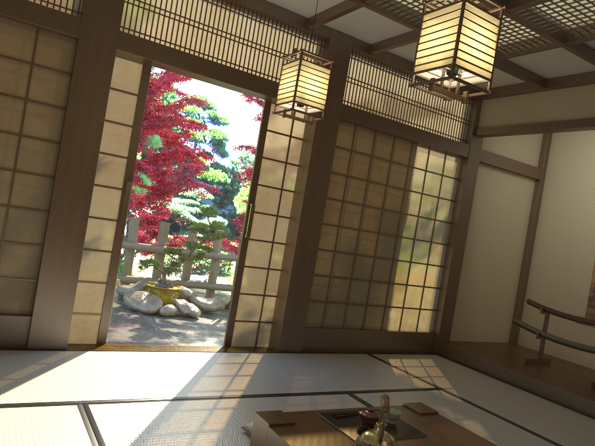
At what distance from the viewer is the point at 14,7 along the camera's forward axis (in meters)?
3.41

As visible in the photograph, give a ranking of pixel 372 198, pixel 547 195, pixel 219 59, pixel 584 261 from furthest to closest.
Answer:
1. pixel 547 195
2. pixel 584 261
3. pixel 372 198
4. pixel 219 59

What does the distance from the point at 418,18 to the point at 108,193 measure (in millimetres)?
2804

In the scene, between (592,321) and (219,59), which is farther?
(592,321)

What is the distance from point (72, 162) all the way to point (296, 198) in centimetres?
196

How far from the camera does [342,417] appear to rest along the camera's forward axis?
7.70 ft

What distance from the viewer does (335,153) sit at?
4.94 meters

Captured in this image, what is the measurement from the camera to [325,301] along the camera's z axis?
5.02 meters

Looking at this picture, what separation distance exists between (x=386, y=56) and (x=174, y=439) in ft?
13.0

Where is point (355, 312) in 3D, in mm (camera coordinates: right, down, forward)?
(587, 911, 5229)

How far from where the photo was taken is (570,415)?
4.21 metres

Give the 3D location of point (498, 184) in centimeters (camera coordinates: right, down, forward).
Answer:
(240, -46, 616)

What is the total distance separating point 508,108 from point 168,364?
14.0 feet

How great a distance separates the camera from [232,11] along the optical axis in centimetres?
428

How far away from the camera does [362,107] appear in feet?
16.6

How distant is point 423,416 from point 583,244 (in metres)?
4.39

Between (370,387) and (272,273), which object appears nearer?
(370,387)

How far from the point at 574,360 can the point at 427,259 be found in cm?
209

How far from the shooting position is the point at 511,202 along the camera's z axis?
20.7 feet

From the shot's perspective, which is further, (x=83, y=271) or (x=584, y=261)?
(x=584, y=261)

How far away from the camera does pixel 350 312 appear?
520 cm

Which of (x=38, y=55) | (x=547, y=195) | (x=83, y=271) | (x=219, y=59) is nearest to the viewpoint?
(x=38, y=55)

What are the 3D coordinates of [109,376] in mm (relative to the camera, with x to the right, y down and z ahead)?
(-1221, 999, 3348)
